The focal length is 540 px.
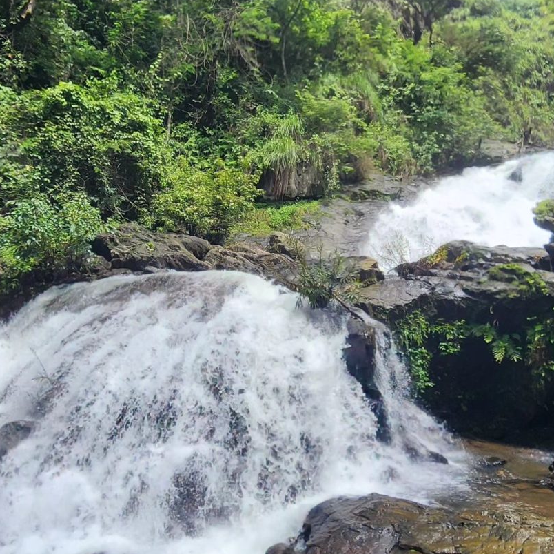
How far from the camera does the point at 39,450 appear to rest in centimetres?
720

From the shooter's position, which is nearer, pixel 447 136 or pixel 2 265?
pixel 2 265

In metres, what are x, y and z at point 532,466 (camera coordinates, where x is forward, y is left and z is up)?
(7.87, -3.64, -2.69)

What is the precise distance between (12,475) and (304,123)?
35.0 ft

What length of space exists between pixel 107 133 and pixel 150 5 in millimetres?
6357

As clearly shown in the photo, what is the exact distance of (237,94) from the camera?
14885 millimetres

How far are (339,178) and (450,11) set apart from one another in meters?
13.0

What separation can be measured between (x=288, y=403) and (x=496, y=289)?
3.82m

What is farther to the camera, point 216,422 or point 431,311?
point 431,311

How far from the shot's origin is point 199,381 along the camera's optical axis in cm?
783

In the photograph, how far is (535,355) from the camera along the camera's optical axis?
27.9ft

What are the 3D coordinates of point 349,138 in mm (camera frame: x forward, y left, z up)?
(14218, -1939, 3696)

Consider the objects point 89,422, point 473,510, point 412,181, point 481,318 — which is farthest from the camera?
point 412,181

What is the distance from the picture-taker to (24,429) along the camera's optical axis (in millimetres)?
7310

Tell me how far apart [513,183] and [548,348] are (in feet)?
24.9

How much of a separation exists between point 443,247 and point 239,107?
753 centimetres

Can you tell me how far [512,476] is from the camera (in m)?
7.53

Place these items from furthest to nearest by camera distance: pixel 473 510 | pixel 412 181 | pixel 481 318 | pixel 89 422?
pixel 412 181 > pixel 481 318 > pixel 89 422 > pixel 473 510

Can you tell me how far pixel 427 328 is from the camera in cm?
893

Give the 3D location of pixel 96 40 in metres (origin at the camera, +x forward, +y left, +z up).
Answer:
(14.30, 4.97, 6.50)

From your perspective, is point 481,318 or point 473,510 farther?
point 481,318

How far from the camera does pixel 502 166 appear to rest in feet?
52.1

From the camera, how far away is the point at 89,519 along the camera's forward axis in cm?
666
